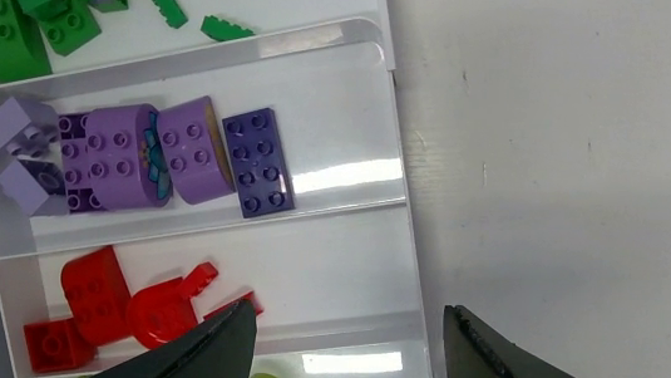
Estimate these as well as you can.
If the small red plastic brick at (58, 349) were pushed to the left in the image, would it end up nearer the photo's centre?
no
To centre the red lego at (94, 284), which direction would be counterproductive to pan, left or right?
right
In image coordinates where y increases downward, which object has the bigger y value: the small red plastic brick at (58, 349) or the red lego at (94, 284)?
the small red plastic brick
